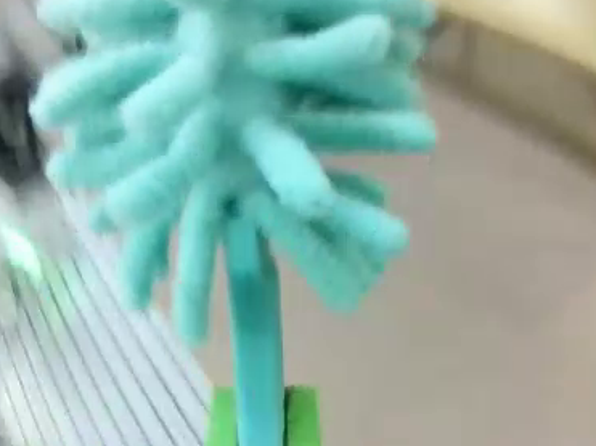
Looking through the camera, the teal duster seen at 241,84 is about 9.6 cm away.
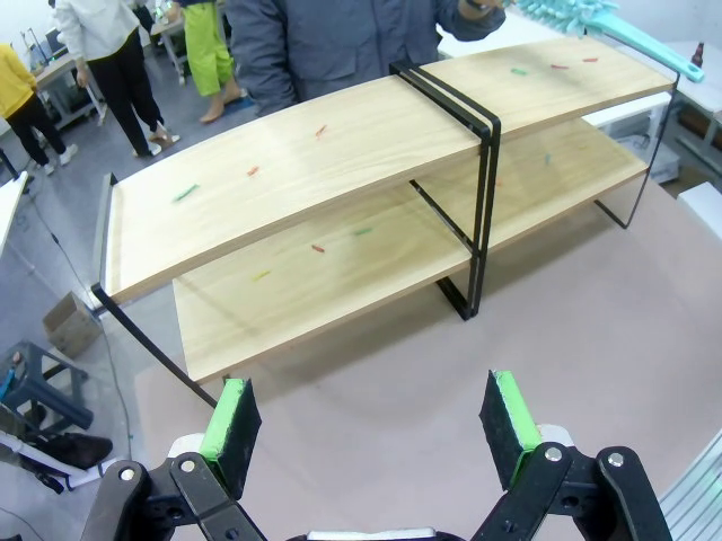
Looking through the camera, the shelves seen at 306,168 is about 39.6 cm away.
